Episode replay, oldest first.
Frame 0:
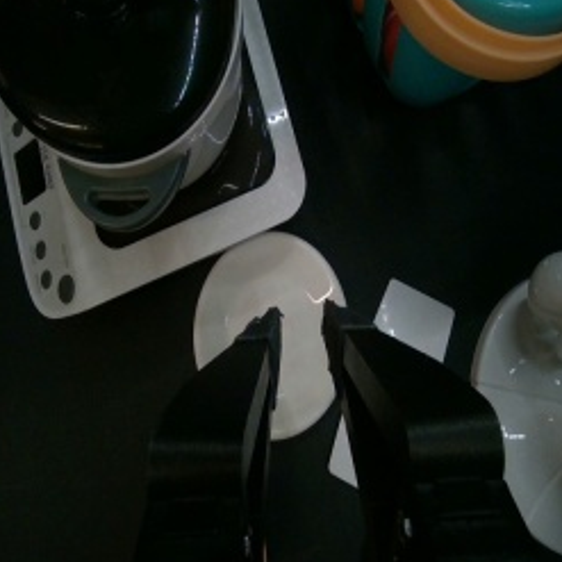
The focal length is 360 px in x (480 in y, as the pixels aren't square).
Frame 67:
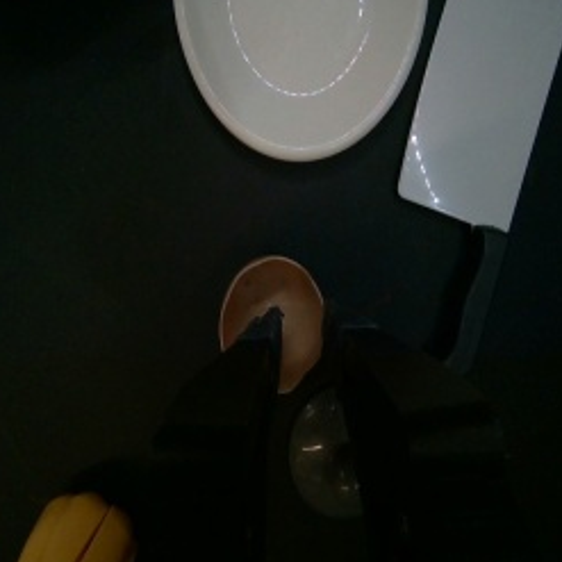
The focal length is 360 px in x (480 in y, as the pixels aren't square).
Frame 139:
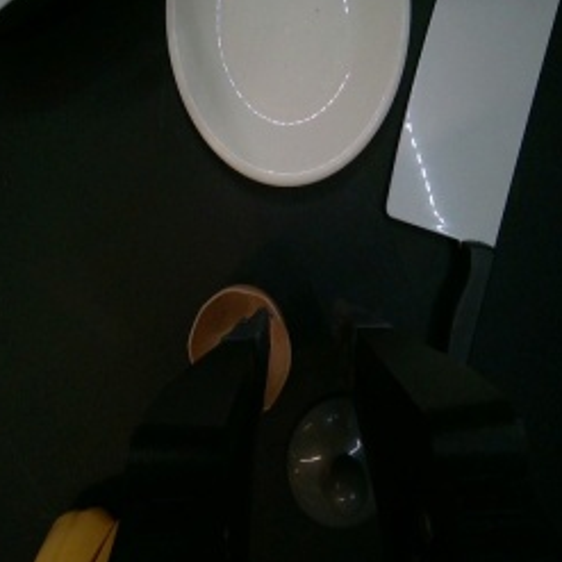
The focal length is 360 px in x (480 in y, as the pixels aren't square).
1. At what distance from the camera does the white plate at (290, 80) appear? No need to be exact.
about 160 mm
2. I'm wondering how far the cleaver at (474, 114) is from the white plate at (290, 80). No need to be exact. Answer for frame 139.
about 85 mm
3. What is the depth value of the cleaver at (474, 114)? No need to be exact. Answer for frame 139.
about 160 mm
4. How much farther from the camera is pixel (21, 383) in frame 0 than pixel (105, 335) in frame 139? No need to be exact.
63 mm
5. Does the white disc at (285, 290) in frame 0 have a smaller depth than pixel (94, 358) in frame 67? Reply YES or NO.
NO
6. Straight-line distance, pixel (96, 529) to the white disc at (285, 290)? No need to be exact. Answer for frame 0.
about 168 mm
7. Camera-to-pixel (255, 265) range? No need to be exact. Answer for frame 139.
about 173 mm
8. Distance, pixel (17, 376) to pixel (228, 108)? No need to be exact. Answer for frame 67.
about 145 mm
